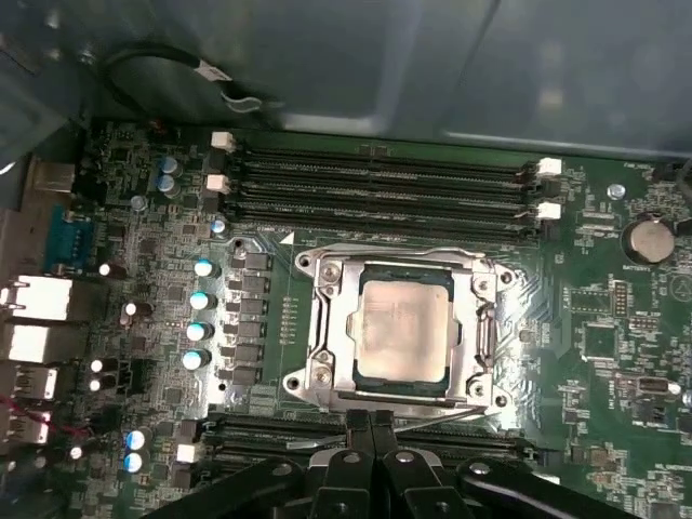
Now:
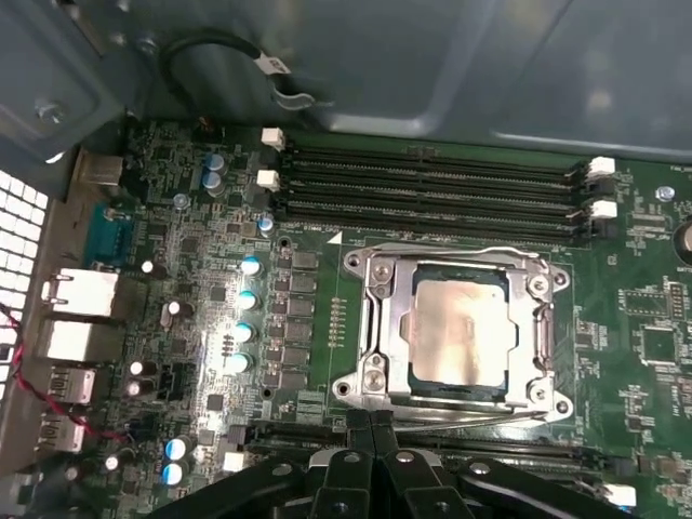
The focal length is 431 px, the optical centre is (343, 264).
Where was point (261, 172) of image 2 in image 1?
[209, 177]
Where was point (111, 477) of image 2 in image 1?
[79, 464]
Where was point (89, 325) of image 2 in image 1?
[46, 329]
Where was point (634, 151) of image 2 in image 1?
[587, 149]
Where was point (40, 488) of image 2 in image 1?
[12, 475]
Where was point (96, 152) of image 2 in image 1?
[50, 159]
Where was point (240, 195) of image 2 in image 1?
[195, 196]
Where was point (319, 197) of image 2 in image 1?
[272, 198]
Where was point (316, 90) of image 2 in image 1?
[264, 92]
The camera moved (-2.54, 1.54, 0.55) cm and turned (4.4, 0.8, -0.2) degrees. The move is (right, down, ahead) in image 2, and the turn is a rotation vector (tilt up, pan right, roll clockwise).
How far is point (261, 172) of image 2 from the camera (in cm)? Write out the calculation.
In image 1: (209, 177)
Lens distortion: small
Without the rotation = (209, 177) rotated by (-4.4, -0.8, 0.2) degrees = (204, 210)
Parallax in x = 204 - 261 = -57 px
Pixels from centre = 204 - 343 = -139 px
Depth = (focal length · move right - pixels from centre · move ahead) / parallax = (431 · (-2.54) - (-139) · 0.55) / (-57) = (-1094.74 - (-76.45)) / (-57) = -1018.29 / (-57) = 17.9 cm
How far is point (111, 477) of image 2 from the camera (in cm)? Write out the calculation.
In image 1: (79, 464)
Lens distortion: small
Without the rotation = (79, 464) rotated by (-4.4, -0.8, 0.2) degrees = (59, 507)
Parallax in x = 59 - 111 = -52 px
Pixels from centre = 59 - 343 = -284 px
Depth = (focal length · move right - pixels from centre · move ahead) / parallax = (431 · (-2.54) - (-284) · 0.55) / (-52) = (-1094.74 - (-156.2)) / (-52) = -938.54 / (-52) = 18.0 cm
